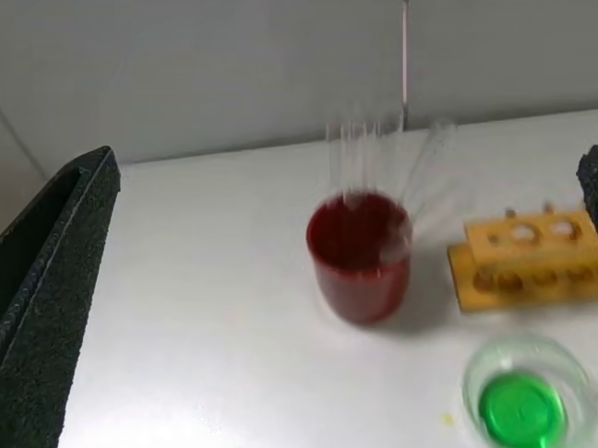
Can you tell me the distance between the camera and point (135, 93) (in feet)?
1.928

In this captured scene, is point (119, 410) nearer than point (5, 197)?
Yes

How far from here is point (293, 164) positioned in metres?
0.643

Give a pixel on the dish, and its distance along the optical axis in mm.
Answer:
[472, 382], 476 mm

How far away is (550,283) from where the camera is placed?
49.9 cm

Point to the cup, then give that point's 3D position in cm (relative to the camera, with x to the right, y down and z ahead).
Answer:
(361,280), at (4.6, 4.1, 44.0)

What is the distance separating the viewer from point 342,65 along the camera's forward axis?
57.6 centimetres

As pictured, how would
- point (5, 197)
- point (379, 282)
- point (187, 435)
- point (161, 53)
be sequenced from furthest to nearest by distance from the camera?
1. point (5, 197)
2. point (161, 53)
3. point (187, 435)
4. point (379, 282)

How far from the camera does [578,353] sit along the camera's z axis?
0.477 meters

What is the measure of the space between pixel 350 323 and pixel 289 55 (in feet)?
0.839

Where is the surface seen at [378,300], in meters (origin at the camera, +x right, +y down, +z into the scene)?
(0.062, 0.059, 0.469)

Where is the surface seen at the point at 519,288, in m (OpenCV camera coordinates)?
(0.185, 0.054, 0.501)

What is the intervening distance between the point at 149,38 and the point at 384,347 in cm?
34.6

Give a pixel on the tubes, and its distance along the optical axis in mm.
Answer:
(364, 152), 639 mm

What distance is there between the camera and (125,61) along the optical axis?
55.5 centimetres

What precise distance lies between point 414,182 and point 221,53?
0.758ft

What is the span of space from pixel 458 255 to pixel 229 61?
11.06 inches

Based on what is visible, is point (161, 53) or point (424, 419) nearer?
point (424, 419)

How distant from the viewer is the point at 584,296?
0.497 metres

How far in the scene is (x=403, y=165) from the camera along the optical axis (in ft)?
2.037
